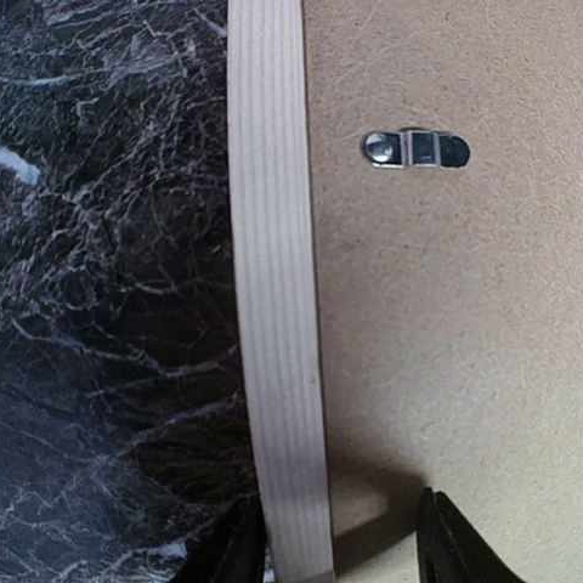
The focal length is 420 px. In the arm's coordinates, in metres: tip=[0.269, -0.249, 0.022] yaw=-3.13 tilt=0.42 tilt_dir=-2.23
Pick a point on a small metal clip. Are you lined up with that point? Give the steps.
Small metal clip: at (422, 148)
Spot straight below the gripper: (340, 510)
Offset right in the image ≈ 0.019 m
Offset up in the image ≈ 0.086 m
Image right, in the arm's axes = (cos(yaw), sin(yaw)) = (cos(-3.13), sin(-3.13)) = (-1.000, -0.012)
Image up, in the arm's axes = (-sin(yaw), cos(yaw)) = (0.012, -1.000)
Move = offset right * image right + offset up * image up = 0.019 * (-1.000, -0.012) + 0.086 * (0.012, -1.000) = (-0.018, -0.086) m
New position = tip + move = (0.269, -0.249) + (-0.018, -0.086) = (0.251, -0.335) m
Length of the move = sqrt((-0.018)^2 + (-0.086)^2) = 0.088 m
Lined up (within 0.02 m)? 0.088 >= 0.02, so no
